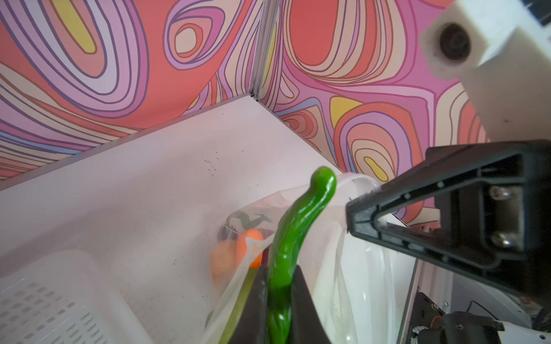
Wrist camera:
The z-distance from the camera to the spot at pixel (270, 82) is 72.2 cm.
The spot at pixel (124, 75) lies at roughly 42.3 cm from the camera.
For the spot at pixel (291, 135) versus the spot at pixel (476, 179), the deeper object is the spot at pixel (291, 135).
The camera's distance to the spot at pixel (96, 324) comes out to 27.8 cm.
